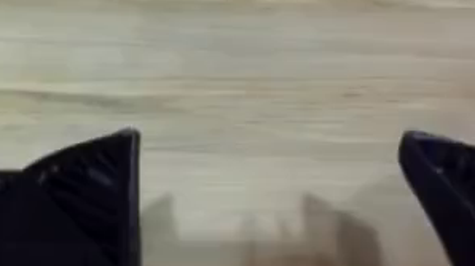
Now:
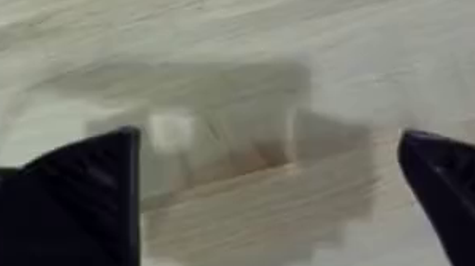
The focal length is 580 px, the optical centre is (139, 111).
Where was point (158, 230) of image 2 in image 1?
out of view
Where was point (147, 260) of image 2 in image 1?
out of view
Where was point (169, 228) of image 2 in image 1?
out of view
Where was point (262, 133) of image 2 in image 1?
[329, 247]
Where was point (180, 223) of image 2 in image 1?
out of view
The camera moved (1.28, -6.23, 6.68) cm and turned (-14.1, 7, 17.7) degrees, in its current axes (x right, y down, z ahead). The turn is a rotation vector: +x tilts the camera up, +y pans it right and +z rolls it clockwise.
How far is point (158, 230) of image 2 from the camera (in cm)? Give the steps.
In image 1: out of view, so can't triangulate
Depth by eye ≈ 39.6 cm
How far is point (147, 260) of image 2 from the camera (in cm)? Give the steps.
In image 1: out of view, so can't triangulate
Depth by eye ≈ 39.5 cm
